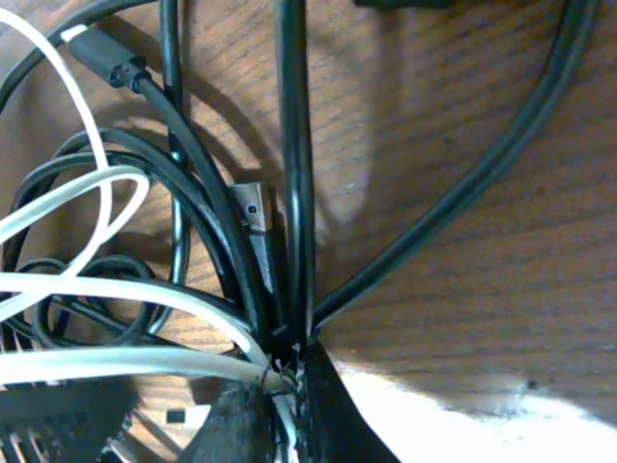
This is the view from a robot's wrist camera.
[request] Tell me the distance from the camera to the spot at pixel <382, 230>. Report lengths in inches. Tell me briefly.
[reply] 3.7 inches, roughly.
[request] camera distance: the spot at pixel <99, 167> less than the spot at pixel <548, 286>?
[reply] no
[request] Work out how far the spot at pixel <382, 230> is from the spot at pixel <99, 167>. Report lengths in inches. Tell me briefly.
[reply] About 3.3 inches, straight-line.
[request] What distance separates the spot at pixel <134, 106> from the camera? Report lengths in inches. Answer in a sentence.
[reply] Its depth is about 4.7 inches.
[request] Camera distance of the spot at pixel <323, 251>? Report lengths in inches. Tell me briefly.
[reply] Close to 4.0 inches.
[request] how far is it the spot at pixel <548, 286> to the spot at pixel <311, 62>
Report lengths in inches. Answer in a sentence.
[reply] It comes to 2.5 inches.
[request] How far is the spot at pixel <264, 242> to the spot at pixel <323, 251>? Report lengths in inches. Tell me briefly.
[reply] 0.6 inches or so.
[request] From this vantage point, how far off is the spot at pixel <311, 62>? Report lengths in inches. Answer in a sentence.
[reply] I'd estimate 3.6 inches.
